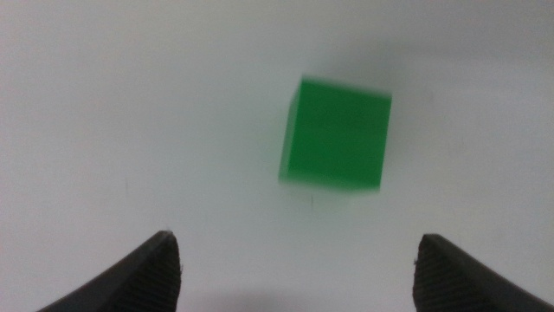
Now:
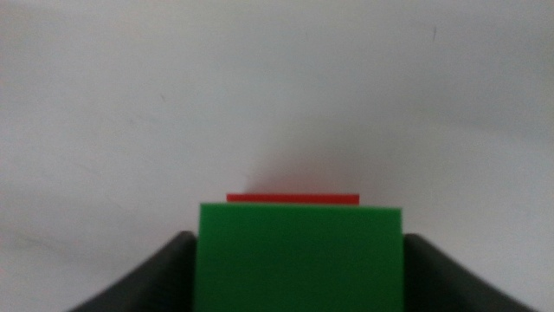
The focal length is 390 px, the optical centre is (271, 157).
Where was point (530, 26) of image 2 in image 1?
[388, 182]
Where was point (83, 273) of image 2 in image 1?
out of view
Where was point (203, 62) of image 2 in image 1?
[114, 256]
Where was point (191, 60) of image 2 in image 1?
[103, 255]
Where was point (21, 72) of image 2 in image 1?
out of view
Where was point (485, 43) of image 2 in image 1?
[353, 203]
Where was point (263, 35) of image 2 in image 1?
[166, 221]
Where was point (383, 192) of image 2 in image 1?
out of view
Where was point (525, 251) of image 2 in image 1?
out of view
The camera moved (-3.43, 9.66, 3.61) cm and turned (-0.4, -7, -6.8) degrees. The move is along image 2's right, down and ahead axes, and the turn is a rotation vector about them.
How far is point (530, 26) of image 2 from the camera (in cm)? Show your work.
In image 1: (388, 182)
Lens distortion: small
Corrected for the turn = (388, 182) rotated by (0.4, 7, 6.8) degrees = (438, 198)
Parallax in y = 198 − 26 = 172 px
Pixels from centre = 198 − 157 = 41 px
Depth = (focal length × move down − pixels from centre × move ahead) / parallax = (390 × 9.66 − 41 × 3.61) / 172 = (3767.4 − 148.01) / 172 = 3619.39 / 172 = 21.0 cm
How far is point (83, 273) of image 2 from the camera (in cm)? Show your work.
In image 1: out of view, so can't triangulate
Depth by eye ≈ 18.7 cm
